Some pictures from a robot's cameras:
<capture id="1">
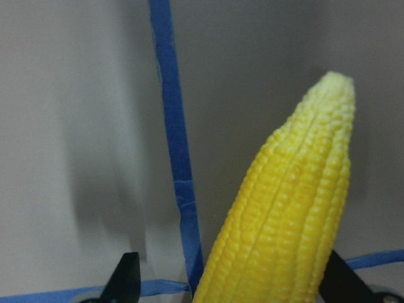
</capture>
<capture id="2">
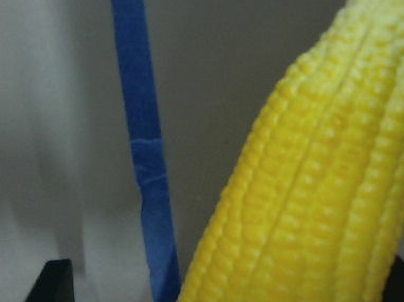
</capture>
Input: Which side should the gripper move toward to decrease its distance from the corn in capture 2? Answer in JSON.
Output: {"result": "right"}
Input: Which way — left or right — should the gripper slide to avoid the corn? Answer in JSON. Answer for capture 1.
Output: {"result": "left"}
